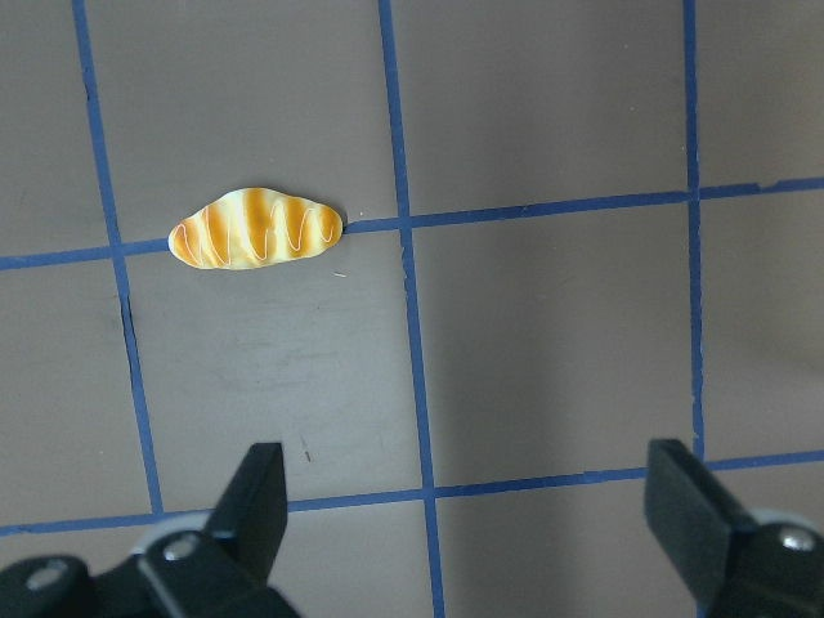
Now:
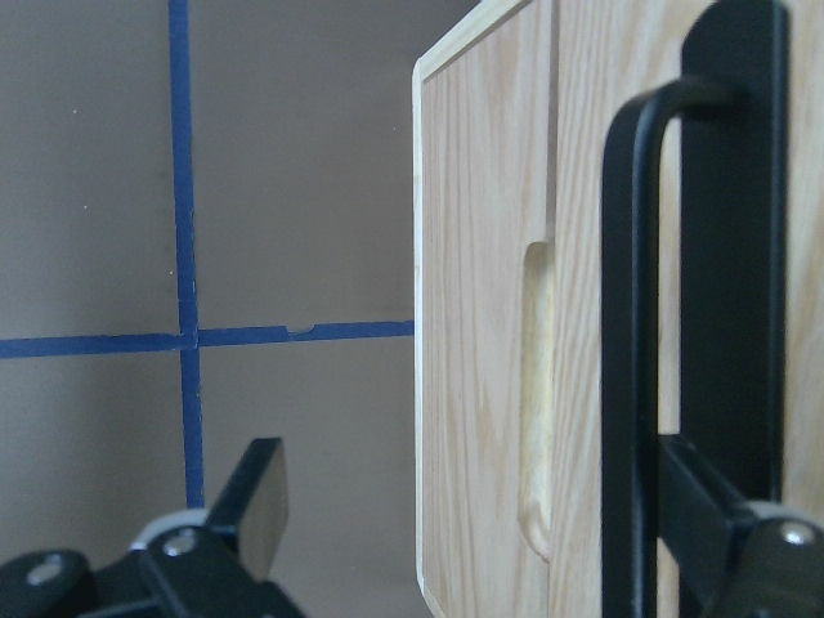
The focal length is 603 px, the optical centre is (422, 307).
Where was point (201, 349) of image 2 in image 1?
[701, 201]
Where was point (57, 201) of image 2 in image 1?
[616, 107]
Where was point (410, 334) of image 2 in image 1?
out of view
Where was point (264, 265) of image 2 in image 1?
[743, 139]
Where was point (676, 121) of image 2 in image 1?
out of view
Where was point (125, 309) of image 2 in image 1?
[655, 176]
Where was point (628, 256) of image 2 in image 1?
out of view
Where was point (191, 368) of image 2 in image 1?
[694, 215]
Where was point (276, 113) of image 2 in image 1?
[752, 29]
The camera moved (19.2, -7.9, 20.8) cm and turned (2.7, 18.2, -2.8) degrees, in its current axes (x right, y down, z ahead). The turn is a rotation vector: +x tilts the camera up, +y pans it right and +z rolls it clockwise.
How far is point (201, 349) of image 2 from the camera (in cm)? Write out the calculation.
Match in image 1: (701, 201)
Lens distortion: small
With the camera's turn undone = (701, 201) rotated by (-2.7, -18.2, 2.8) degrees = (495, 246)
Parallax in x = 495 - 201 = 294 px
Pixels from centre = 495 - 422 = 73 px
Depth = (focal length · move right - pixels from centre · move ahead) / parallax = (603 · 19.2 - 73 · 20.8) / 294 = (11577.6 - 1518.4) / 294 = 10059.2 / 294 = 34.2 cm
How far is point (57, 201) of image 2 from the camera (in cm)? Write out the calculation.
Match in image 1: (616, 107)
Lens distortion: small
With the camera's turn undone = (616, 107) rotated by (-2.7, -18.2, 2.8) degrees = (425, 152)
Parallax in x = 425 - 57 = 368 px
Pixels from centre = 425 - 422 = 3 px
Depth = (focal length · move right - pixels from centre · move ahead) / parallax = (603 · 19.2 - 3 · 20.8) / 368 = (11577.6 - 62.4) / 368 = 11515.2 / 368 = 31.3 cm
